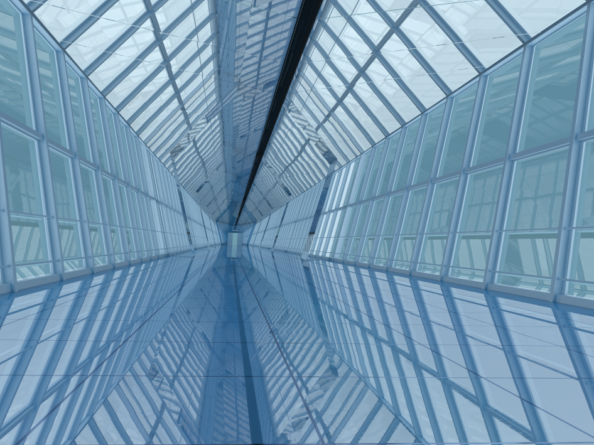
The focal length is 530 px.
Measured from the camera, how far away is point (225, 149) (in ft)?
63.9

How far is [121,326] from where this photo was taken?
4.56 m

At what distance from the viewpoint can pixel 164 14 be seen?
302 inches

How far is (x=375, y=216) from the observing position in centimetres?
3351

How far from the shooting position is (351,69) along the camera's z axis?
973cm

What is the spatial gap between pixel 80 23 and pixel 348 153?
1528cm

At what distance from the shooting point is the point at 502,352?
395 centimetres

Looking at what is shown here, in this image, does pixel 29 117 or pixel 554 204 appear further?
pixel 554 204

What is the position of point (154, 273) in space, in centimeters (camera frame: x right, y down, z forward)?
(-279, 94, 1121)

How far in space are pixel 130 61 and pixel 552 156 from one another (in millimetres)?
33831

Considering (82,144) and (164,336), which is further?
(82,144)

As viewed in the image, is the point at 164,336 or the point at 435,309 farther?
the point at 435,309

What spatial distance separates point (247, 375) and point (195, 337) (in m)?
1.18

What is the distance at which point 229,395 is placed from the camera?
106 inches

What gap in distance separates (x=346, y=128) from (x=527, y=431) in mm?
14509

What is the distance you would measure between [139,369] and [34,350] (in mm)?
839

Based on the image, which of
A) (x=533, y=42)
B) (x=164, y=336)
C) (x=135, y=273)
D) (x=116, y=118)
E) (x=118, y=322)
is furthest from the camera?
(x=116, y=118)

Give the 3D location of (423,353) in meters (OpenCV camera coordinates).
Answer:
(0.80, 0.79, 3.82)

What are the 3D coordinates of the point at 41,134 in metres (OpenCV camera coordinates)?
(-4.29, -1.42, 8.84)

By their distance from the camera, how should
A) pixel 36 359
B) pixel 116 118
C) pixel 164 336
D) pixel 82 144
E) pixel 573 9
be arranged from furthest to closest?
pixel 82 144, pixel 116 118, pixel 573 9, pixel 164 336, pixel 36 359

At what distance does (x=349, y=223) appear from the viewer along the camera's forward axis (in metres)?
37.8

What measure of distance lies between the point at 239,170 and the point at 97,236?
6526mm

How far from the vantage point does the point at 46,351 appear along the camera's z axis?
138 inches
